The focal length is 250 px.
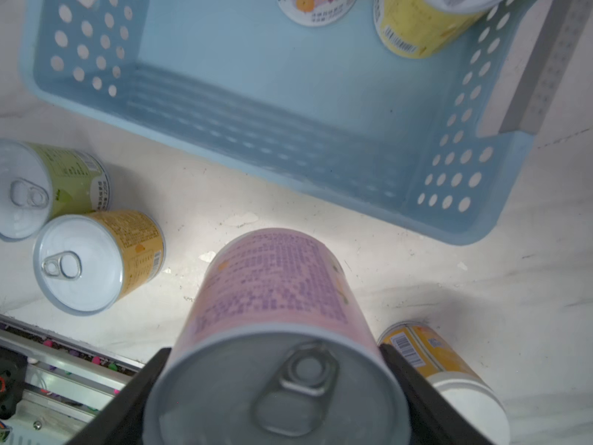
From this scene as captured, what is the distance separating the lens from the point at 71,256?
0.582 ft

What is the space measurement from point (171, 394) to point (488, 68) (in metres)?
0.241

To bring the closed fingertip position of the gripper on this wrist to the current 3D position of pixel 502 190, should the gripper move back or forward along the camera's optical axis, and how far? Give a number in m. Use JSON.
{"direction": "forward", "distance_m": 0.051}

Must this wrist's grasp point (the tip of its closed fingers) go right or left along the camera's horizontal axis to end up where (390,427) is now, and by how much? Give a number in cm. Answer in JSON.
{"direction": "right", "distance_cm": 3.4}

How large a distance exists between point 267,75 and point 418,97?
129 millimetres

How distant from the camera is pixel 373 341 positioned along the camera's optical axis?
75 mm

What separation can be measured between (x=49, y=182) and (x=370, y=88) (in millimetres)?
263

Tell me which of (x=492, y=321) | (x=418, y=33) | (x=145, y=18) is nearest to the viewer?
(x=418, y=33)

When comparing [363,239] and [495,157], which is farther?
[363,239]

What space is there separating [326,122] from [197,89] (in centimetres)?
12.0

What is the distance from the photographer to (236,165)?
0.145 metres

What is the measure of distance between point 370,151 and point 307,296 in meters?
0.180

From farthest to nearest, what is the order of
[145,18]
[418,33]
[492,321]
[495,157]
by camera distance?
[492,321]
[145,18]
[418,33]
[495,157]

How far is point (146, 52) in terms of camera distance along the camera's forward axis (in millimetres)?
211

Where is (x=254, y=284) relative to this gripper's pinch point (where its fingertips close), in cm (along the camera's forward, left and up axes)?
(-2.1, 0.4, 3.1)

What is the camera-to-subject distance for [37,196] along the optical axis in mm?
170

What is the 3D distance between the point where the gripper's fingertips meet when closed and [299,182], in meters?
0.087

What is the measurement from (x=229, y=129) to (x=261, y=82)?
4.7cm

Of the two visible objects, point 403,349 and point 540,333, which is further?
point 540,333

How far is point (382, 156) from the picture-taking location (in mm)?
225

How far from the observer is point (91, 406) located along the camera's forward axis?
26.2cm

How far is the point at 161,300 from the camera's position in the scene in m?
0.244

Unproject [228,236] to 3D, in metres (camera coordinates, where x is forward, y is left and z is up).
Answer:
(0.236, 0.067, -0.012)

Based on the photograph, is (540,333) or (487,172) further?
(540,333)

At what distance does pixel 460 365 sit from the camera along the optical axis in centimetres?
19.3

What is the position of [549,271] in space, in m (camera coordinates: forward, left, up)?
(0.242, -0.219, -0.040)

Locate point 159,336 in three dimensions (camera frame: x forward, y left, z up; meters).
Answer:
(0.249, 0.144, -0.110)
